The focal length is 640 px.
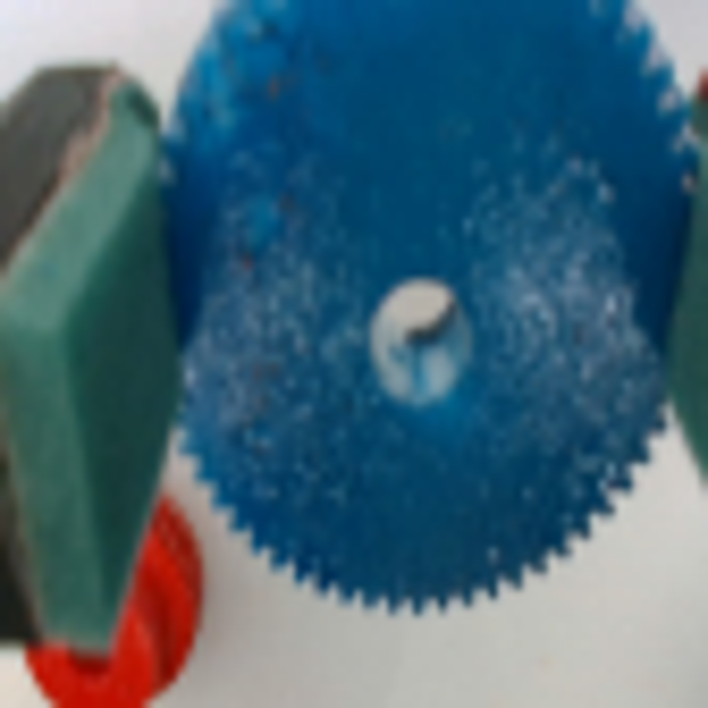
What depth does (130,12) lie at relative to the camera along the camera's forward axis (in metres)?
0.317
